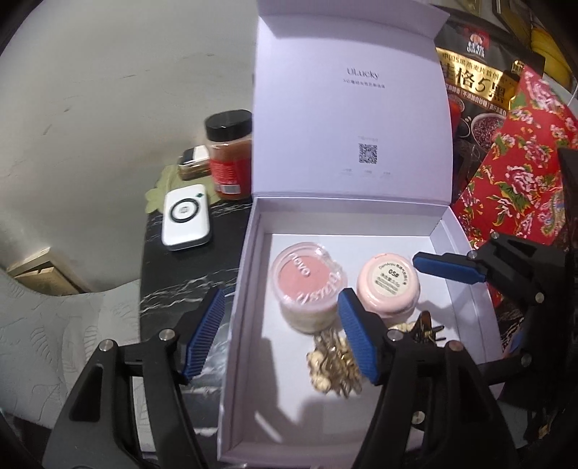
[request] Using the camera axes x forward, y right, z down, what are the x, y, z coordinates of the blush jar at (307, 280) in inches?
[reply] (5.9, 0.7, 1.3)
